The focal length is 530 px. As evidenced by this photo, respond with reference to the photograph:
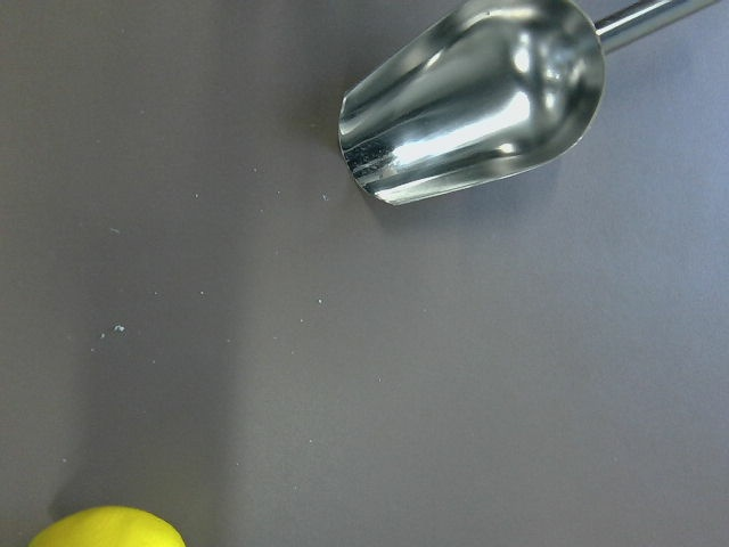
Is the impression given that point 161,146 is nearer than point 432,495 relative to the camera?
Yes

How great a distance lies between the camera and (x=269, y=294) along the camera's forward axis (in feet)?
1.050

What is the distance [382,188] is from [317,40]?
0.318 ft

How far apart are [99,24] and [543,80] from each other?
256 mm

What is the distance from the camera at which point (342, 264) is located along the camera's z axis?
323mm

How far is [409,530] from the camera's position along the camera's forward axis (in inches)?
13.27

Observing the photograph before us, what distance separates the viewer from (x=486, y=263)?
331mm

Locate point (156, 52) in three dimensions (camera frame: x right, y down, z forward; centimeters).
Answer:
(-12.2, -12.7, 30.6)

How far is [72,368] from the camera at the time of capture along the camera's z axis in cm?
31.2

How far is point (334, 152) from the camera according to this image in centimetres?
31.9

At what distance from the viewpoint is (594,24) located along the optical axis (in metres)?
0.286

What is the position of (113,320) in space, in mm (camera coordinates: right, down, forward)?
(-150, 29, 313)

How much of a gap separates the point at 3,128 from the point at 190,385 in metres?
0.183

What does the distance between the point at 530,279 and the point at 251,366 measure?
18.3cm

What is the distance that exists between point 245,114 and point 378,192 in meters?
0.092

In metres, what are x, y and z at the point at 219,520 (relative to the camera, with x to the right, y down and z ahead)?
(-0.091, 0.154, 0.326)

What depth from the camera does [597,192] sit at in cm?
33.5

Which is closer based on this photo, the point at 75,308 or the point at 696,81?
the point at 75,308

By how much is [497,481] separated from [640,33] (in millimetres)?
278

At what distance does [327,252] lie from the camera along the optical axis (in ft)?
1.056

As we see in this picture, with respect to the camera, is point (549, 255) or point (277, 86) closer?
point (277, 86)
